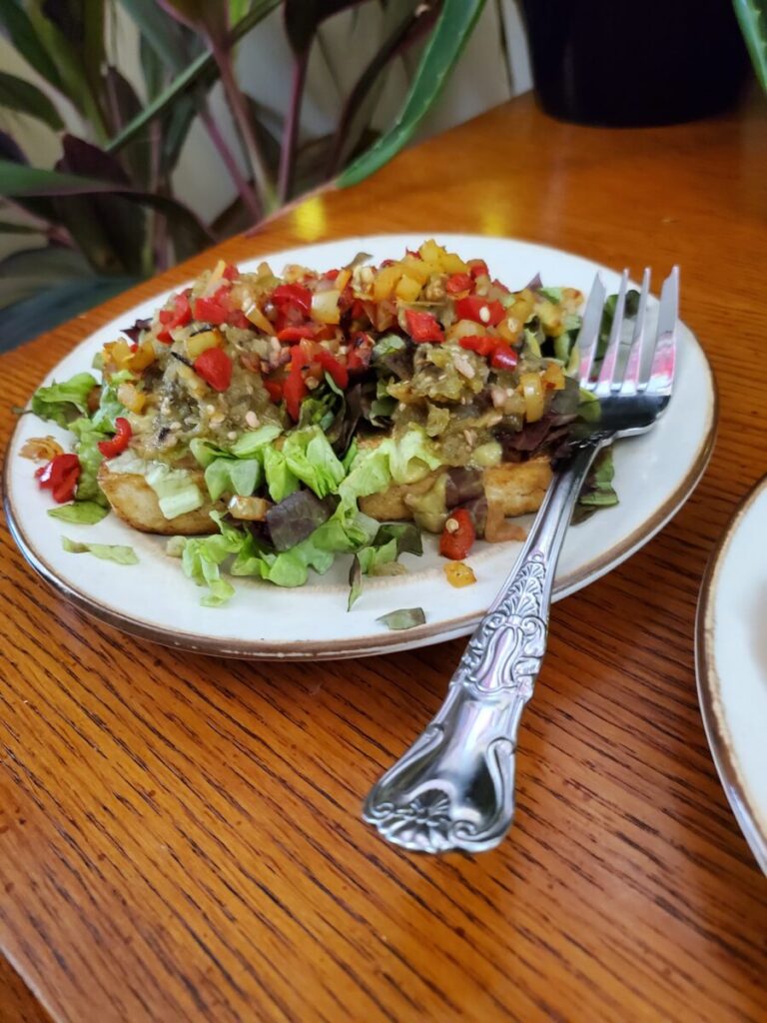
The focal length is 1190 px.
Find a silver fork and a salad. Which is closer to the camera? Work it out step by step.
Silver fork: at (515, 623), depth ≈ 27.9 cm
Salad: at (326, 417), depth ≈ 34.9 cm
Depths: 27.9 < 34.9
Closer to the camera: silver fork
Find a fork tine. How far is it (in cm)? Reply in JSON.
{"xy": [664, 340], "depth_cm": 35.5}
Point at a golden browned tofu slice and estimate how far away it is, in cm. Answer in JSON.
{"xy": [495, 481], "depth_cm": 32.9}
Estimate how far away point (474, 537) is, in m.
0.323
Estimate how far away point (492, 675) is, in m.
0.269
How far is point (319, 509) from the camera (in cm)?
32.8
